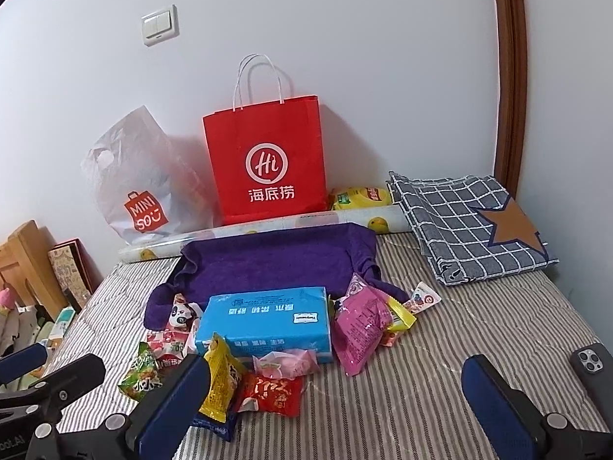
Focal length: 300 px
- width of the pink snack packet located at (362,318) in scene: 5.8 centimeters.
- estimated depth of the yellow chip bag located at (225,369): 28.7 centimeters.
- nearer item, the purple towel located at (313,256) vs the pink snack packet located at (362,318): The pink snack packet.
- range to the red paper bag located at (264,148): 53.6 centimeters.
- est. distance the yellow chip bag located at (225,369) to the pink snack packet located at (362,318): 15.8 centimeters.
